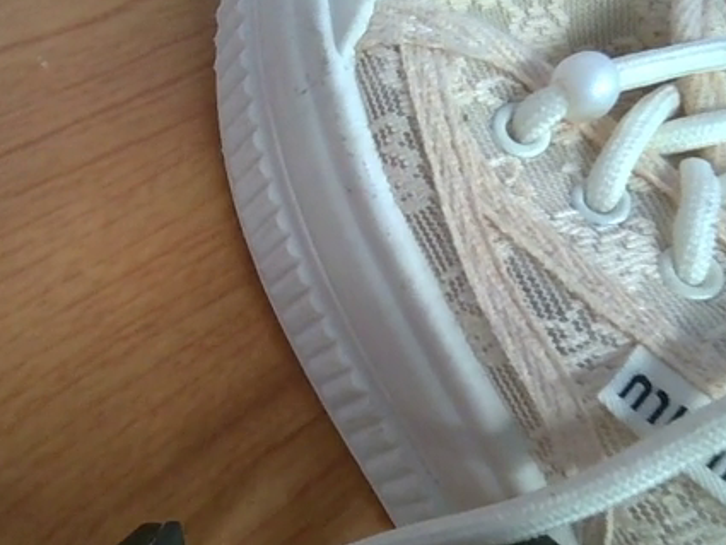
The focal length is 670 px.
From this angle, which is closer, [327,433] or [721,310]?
[721,310]

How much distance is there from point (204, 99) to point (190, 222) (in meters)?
0.028

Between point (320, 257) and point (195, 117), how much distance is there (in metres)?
0.056

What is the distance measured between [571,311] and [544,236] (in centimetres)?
1.2

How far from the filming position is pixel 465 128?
0.103m

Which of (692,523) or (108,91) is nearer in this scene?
(692,523)

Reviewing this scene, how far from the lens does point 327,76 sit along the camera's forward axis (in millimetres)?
98

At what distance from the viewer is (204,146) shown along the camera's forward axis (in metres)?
0.138

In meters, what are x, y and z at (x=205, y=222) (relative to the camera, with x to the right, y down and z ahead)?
(-0.031, -0.010, 0.133)

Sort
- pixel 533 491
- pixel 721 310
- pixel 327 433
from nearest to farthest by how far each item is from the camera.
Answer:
pixel 533 491 → pixel 721 310 → pixel 327 433

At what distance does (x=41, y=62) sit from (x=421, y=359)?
98 mm

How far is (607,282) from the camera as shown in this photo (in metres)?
0.099

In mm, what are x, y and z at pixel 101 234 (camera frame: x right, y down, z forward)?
(-49, -7, 125)

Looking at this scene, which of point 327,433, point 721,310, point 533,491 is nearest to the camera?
point 533,491

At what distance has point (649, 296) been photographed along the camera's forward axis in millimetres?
100

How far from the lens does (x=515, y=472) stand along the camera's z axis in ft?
0.277

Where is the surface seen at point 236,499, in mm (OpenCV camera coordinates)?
(-23, 41, 117)

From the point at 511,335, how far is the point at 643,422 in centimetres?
2.1

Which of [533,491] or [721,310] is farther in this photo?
[721,310]

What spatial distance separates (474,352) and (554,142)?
0.040 meters

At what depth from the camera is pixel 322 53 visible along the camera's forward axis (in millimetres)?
99

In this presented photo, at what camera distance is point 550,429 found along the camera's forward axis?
8.7 cm

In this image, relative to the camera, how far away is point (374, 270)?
0.311 ft
